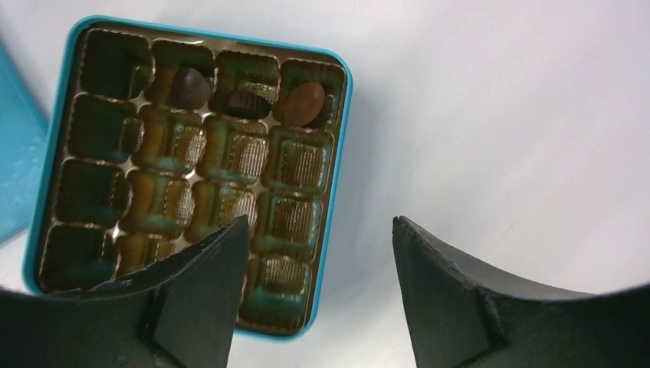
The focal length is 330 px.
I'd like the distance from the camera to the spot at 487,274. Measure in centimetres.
8

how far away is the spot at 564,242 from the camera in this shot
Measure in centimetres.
26

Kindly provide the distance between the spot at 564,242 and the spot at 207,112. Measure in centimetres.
29

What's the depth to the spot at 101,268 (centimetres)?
24

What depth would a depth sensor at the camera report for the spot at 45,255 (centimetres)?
21

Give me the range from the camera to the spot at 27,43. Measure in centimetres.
27

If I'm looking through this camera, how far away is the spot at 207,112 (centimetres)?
23

